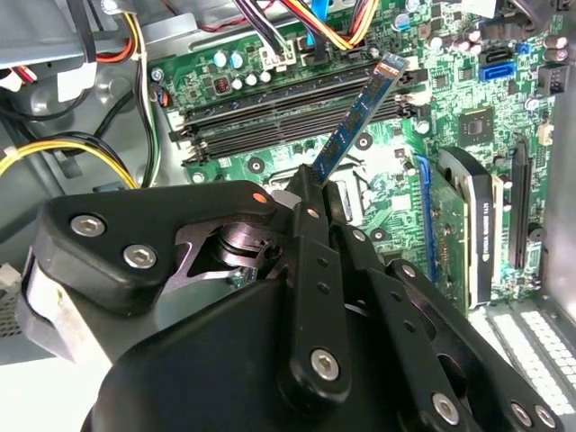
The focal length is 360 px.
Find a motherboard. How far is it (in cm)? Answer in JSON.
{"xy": [443, 180], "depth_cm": 20.6}
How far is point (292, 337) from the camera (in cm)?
6.9
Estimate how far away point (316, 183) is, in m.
0.158
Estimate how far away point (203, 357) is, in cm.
6.4
